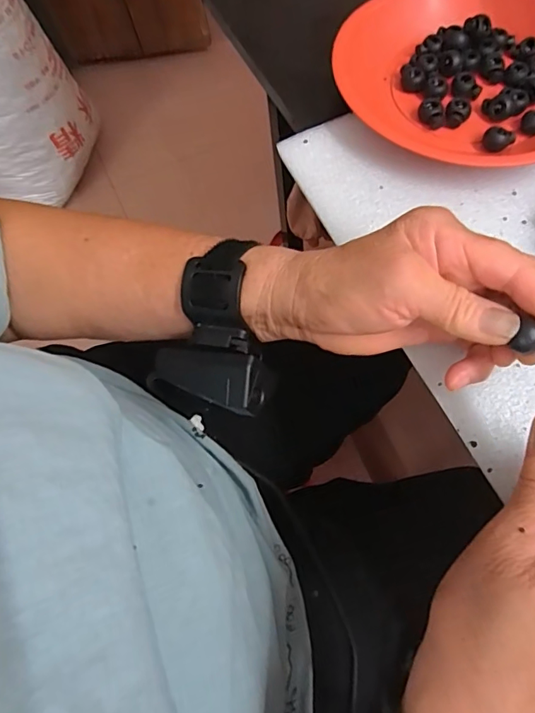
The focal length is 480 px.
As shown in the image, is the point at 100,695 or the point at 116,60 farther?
the point at 116,60

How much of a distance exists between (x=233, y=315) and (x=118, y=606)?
14.5 cm

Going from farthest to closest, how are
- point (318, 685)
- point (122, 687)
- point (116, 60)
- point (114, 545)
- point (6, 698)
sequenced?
point (116, 60)
point (318, 685)
point (114, 545)
point (122, 687)
point (6, 698)

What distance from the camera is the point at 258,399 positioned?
0.918ft

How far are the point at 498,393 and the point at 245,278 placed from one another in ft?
0.506

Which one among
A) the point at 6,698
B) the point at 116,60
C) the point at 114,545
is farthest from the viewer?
the point at 116,60

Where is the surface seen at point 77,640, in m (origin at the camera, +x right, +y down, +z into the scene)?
(-0.070, 0.106, 0.201)

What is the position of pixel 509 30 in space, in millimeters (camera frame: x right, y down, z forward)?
(191, -259, 343)

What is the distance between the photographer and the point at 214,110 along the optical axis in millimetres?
1510

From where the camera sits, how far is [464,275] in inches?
8.89

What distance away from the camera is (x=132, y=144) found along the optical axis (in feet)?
4.958

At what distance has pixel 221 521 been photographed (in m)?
0.315

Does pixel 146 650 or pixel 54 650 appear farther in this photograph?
pixel 146 650

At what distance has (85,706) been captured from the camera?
0.194 m

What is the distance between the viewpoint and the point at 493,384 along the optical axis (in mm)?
262

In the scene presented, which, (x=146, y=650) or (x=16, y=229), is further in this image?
(x=16, y=229)

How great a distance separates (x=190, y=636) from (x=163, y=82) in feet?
5.186

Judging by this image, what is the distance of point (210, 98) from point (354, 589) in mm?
1515

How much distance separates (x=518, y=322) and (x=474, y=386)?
0.060m

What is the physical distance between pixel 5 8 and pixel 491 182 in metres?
1.021

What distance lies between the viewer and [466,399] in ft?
0.866

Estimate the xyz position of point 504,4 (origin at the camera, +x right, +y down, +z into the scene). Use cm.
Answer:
(18.7, -27.9, 34.1)

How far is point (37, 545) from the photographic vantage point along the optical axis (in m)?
0.204
